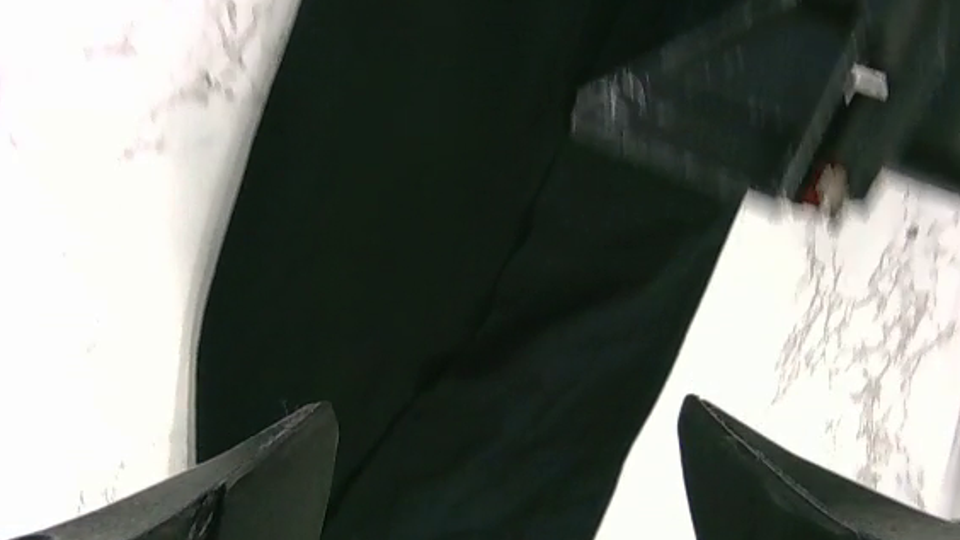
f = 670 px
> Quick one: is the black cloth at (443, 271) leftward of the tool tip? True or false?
true
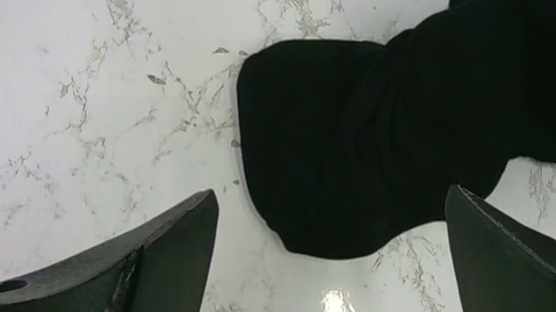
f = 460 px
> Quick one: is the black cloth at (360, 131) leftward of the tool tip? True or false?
false
